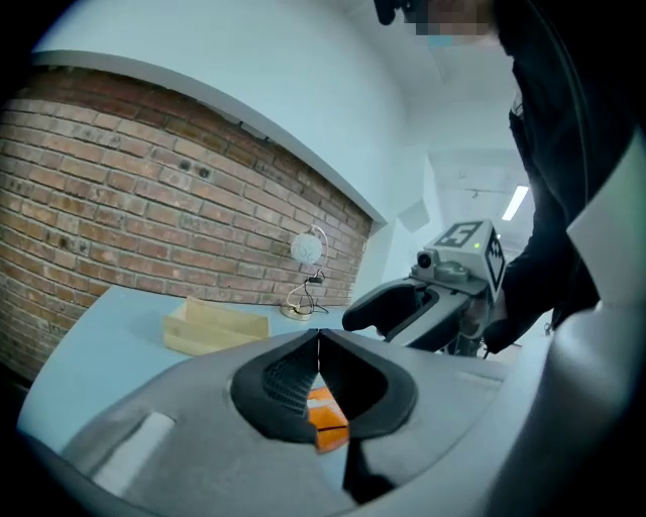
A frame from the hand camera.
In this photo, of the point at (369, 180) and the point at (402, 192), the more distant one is the point at (402, 192).
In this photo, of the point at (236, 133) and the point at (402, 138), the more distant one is the point at (402, 138).
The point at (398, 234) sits 109.1 cm from the camera.
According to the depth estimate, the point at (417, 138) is 108.3 cm from the camera.
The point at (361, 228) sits 109.4 cm from the camera.
